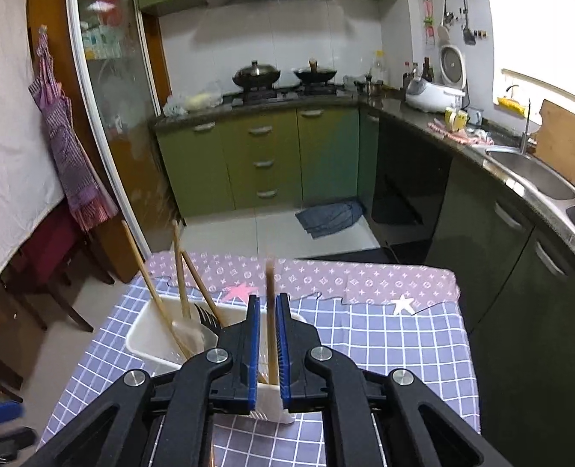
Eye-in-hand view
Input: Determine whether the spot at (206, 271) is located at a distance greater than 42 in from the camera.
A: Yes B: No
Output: B: No
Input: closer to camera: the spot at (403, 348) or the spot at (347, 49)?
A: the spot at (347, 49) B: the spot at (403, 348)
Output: B: the spot at (403, 348)
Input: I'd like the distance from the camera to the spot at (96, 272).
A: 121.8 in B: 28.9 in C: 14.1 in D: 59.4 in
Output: D: 59.4 in
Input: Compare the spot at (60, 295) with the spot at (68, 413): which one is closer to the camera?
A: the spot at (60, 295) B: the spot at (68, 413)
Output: B: the spot at (68, 413)
